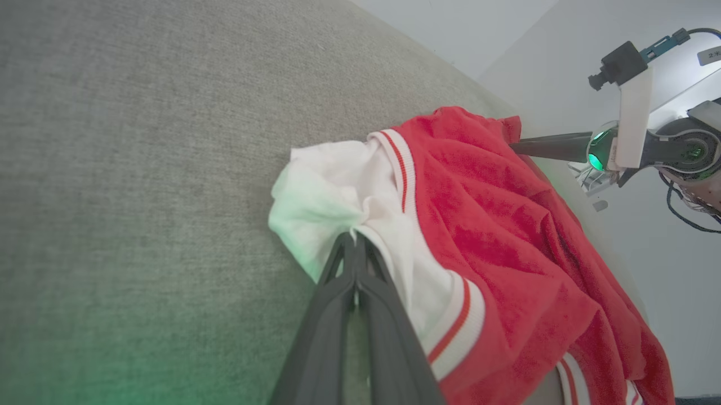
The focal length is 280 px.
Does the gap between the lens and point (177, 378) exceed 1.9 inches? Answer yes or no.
yes
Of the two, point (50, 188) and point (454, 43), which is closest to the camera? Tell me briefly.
Point (50, 188) sits closer.
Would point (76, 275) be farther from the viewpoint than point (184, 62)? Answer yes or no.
no
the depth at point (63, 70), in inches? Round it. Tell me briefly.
Close to 4 inches.
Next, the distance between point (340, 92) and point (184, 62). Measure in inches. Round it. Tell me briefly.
About 3 inches.
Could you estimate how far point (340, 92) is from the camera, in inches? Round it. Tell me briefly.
It's 7 inches away.
